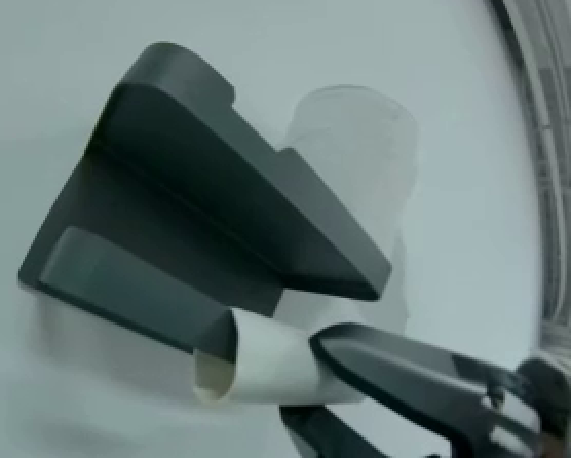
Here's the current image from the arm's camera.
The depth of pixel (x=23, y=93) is thirteen centimetres.
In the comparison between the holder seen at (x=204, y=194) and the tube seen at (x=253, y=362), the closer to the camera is the tube.
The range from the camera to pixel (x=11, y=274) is twelve centimetres.
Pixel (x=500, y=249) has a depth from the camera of eighty centimetres.
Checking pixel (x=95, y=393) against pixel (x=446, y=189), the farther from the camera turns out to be pixel (x=446, y=189).
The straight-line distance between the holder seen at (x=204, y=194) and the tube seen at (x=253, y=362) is nine centimetres.
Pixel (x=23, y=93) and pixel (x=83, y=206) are seven centimetres apart.
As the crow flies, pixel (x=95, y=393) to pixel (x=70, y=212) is ten centimetres.
